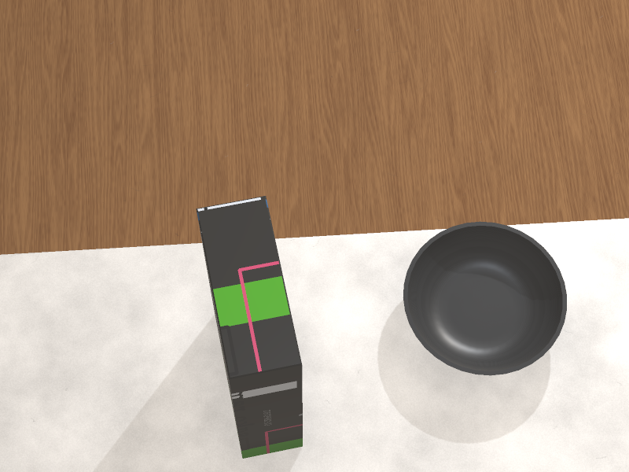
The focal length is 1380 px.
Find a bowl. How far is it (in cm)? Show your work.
Pixel: (485, 298)
Opposite edges: (403, 298), (566, 298)
Apparent size = 566 - 403 = 163 px
True size ≈ 11.0 cm
Distance from the camera = focal length × true size / apparent size = 1380 × 11.0 / 163 = 93.1 cm
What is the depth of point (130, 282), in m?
0.96
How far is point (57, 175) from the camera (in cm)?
191.4
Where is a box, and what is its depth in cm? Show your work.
Pixel: (254, 325)
Opposite edges: (218, 333), (291, 319)
Apparent size = √((291 - 218)² + (333 - 319)²) = 74 px
True size ≈ 4.1 cm
Distance from the camera = focal length × true size / apparent size = 1380 × 4.1 / 74 = 76.5 cm
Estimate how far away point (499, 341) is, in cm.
94.3
